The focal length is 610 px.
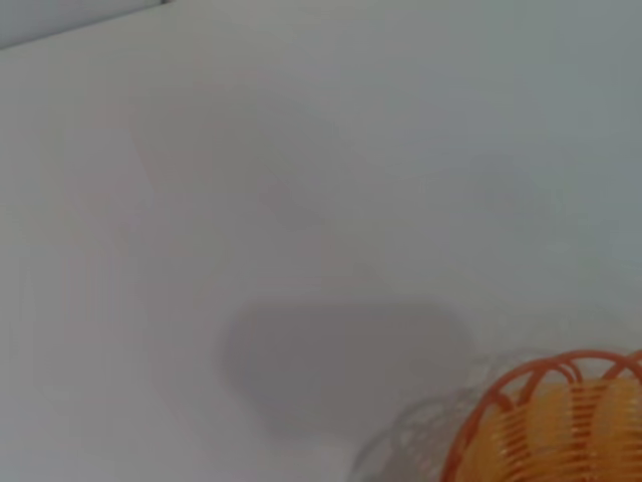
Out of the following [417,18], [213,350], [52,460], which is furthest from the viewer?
[417,18]

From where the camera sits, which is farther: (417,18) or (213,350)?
(417,18)

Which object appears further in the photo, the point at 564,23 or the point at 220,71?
the point at 564,23

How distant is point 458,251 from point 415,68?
0.138 metres

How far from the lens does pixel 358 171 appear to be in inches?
12.79

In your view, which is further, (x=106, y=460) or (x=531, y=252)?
(x=531, y=252)

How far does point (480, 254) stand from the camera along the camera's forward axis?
30.4cm

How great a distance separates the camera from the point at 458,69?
1.270 feet

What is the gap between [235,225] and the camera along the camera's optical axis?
0.293 meters

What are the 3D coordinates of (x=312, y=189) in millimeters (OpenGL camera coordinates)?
(-1, 28, -313)

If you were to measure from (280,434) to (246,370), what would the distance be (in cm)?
3.0

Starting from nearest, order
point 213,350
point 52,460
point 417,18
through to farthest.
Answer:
point 52,460, point 213,350, point 417,18

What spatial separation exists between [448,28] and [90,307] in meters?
0.293

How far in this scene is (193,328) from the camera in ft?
0.849

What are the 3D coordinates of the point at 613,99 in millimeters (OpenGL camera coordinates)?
(189, 91, -391)

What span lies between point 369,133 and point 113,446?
0.208m

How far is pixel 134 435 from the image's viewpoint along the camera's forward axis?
0.230 m

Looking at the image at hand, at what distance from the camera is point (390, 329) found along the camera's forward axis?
0.272 metres

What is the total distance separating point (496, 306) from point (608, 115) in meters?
0.173

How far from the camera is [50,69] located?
0.335 m

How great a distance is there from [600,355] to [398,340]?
0.298ft

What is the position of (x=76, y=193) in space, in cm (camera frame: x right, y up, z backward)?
(-11.2, 2.4, -29.1)

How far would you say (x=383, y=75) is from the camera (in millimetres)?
373
